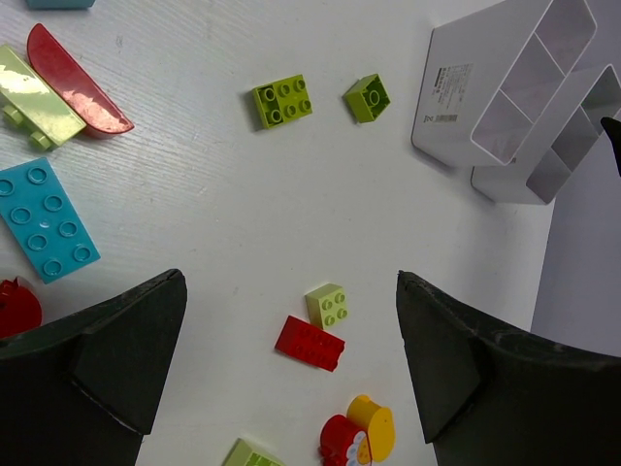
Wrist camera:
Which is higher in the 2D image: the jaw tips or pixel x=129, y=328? The jaw tips.
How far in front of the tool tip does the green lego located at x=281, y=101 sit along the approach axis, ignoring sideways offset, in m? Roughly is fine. 0.19 metres.
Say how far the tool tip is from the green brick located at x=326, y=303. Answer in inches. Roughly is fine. 8 inches.
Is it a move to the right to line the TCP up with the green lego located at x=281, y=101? No.
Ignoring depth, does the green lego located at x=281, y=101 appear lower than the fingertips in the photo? No.
